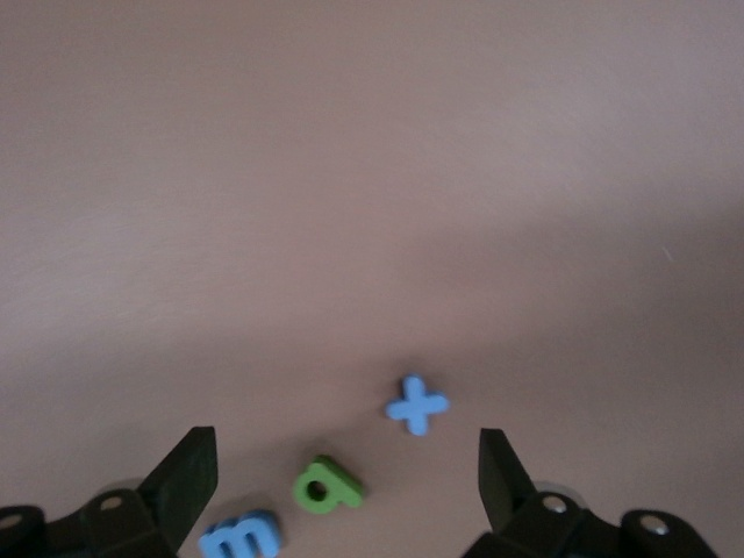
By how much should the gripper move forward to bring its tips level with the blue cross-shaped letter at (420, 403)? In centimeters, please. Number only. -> 5.8
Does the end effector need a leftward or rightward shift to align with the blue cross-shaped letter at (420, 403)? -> right
